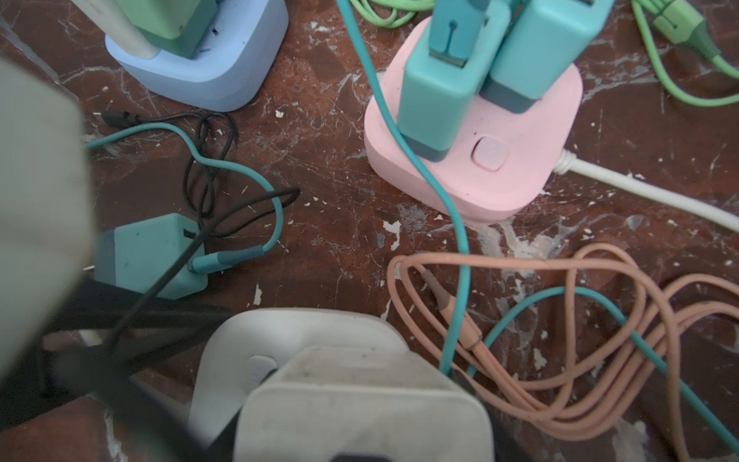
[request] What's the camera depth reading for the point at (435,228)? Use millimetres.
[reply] 154 mm or so.
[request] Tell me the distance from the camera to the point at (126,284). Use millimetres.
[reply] I'd say 131 mm.
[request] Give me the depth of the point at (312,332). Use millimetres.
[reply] Roughly 117 mm from the viewpoint.
